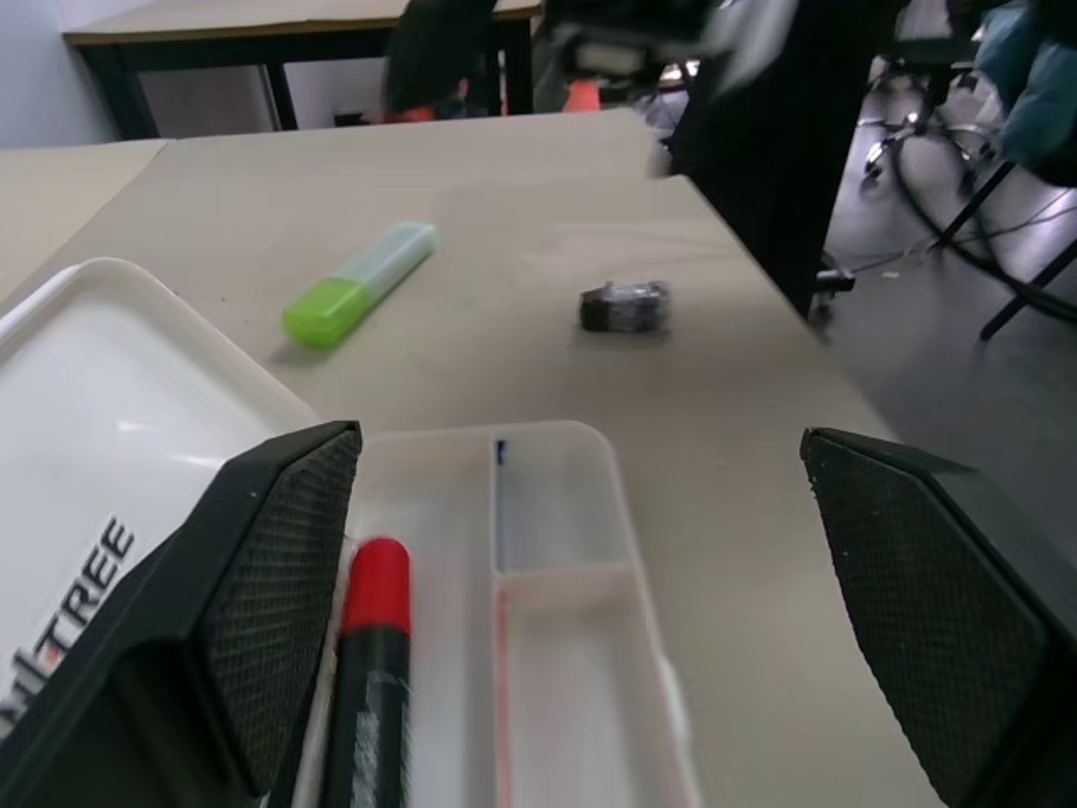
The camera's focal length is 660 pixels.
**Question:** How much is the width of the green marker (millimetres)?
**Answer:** 24 millimeters.

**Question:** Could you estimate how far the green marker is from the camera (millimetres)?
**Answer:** 288 millimeters.

